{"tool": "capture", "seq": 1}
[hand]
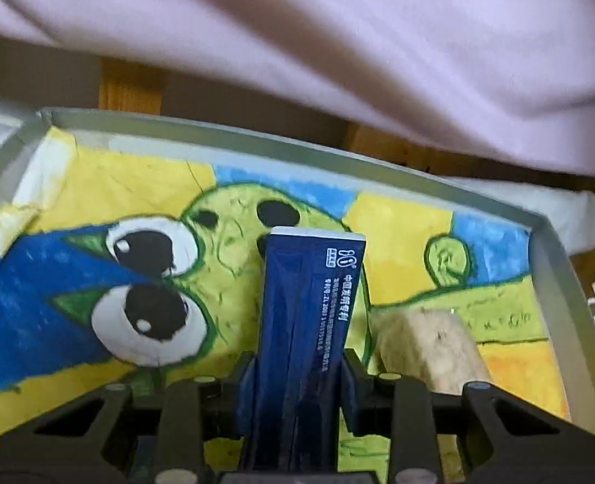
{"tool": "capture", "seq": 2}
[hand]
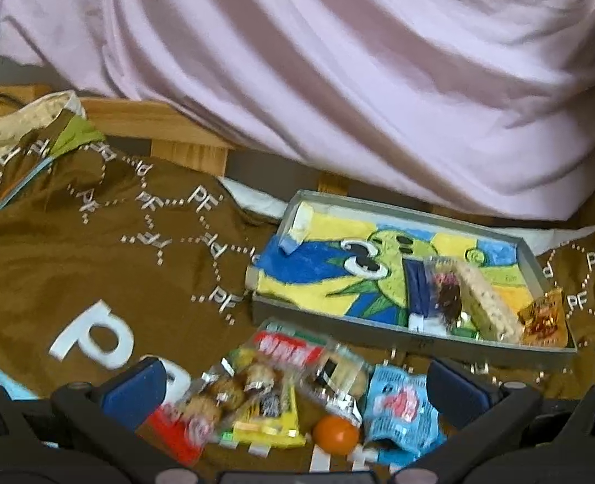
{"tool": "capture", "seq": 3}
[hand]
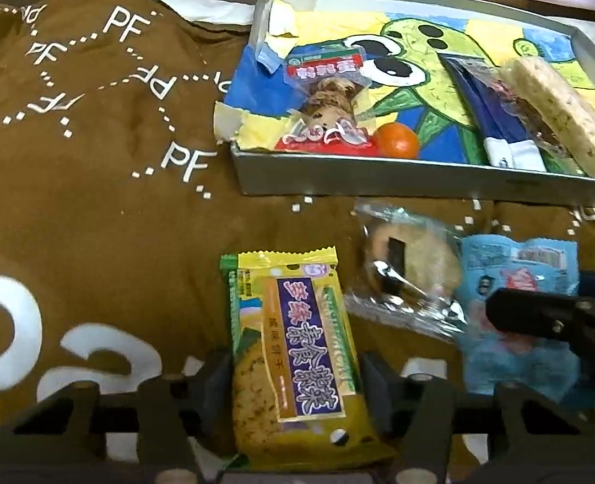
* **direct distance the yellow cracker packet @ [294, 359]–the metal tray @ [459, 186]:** 15 centimetres
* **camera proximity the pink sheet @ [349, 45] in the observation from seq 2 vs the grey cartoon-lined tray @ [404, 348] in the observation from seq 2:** The grey cartoon-lined tray
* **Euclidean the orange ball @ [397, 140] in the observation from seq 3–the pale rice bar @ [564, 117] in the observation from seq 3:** 16 centimetres
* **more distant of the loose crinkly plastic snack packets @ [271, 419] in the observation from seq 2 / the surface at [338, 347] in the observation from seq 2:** The surface at [338, 347] in the observation from seq 2
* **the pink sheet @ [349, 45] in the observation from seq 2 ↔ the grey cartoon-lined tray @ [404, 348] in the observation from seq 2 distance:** 42 centimetres
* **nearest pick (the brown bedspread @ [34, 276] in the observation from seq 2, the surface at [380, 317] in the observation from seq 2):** The brown bedspread @ [34, 276] in the observation from seq 2
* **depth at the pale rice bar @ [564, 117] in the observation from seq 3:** 25 centimetres
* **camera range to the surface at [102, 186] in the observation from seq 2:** 43 centimetres
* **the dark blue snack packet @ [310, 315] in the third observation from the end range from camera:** 15 centimetres
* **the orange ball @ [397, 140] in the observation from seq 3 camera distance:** 22 centimetres
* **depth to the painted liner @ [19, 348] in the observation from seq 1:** 15 centimetres
